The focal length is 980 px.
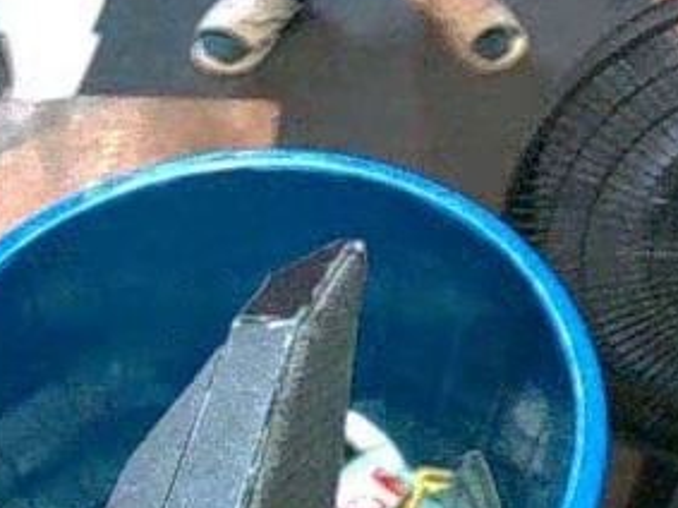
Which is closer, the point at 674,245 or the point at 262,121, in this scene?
the point at 674,245

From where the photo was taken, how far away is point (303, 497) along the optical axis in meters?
0.088

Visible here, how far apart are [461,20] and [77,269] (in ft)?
3.275

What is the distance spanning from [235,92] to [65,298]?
0.871m

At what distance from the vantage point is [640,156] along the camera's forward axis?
519mm

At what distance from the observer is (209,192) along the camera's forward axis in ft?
1.718

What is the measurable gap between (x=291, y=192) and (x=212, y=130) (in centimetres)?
80.0

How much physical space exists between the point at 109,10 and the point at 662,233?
3.702 ft

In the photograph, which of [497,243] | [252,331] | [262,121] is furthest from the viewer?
[262,121]

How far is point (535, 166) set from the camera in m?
0.536

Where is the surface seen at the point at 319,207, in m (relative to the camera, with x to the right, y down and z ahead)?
(-0.009, -0.026, 0.529)

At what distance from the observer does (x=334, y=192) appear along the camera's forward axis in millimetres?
521

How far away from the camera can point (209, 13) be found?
147.0 centimetres

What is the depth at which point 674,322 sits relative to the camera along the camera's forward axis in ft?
1.860

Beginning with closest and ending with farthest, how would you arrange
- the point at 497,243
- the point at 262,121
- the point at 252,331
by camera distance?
the point at 252,331, the point at 497,243, the point at 262,121

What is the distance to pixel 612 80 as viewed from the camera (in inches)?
19.77

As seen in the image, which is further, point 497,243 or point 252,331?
point 497,243

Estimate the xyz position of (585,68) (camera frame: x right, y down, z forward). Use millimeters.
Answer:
(131, -99, 503)

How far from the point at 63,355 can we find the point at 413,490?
0.684 feet

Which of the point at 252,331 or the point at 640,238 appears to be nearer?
the point at 252,331

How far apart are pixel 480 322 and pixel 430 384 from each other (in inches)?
2.86

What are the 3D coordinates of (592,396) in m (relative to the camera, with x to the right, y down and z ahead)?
(0.116, 0.065, 0.443)

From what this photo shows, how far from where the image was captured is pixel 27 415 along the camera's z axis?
1.711 feet
